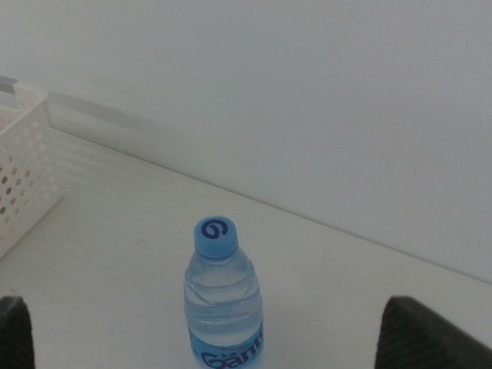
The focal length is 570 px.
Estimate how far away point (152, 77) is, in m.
0.603
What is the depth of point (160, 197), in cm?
66.5
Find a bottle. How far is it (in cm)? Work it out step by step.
Position in the image: (220, 284)
Edges: (184, 299), (259, 296)
Span in the image = √((259 - 184)² + (299 - 296)²) = 75 px
Actual span ≈ 5.8 cm
Depth = focal length · actual span / span in the image = 570 · 5.8 / 75 = 44.1 cm
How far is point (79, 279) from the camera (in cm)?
58.6
